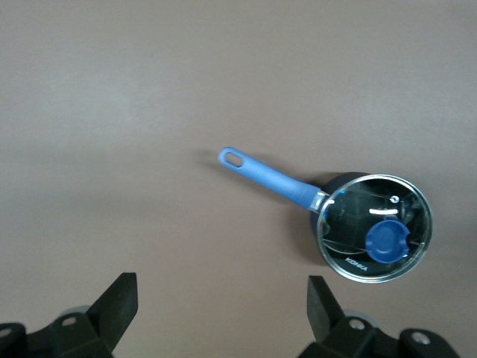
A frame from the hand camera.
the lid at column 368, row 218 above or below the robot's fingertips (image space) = above
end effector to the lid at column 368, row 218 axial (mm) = 310
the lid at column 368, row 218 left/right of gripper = right
